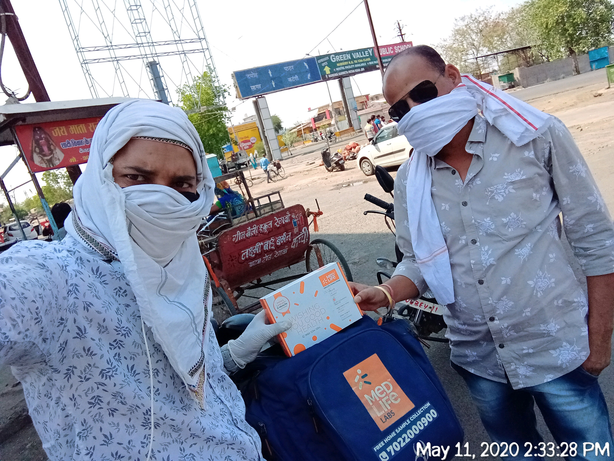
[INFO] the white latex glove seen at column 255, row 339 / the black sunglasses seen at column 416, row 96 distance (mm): 692
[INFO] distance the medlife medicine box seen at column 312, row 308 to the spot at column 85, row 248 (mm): 538
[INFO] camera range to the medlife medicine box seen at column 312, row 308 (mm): 1186
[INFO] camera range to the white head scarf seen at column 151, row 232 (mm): 935
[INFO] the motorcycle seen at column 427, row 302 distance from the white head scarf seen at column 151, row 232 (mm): 1509
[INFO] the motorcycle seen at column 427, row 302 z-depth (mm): 2151
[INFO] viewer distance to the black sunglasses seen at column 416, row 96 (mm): 1155
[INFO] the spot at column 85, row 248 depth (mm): 894
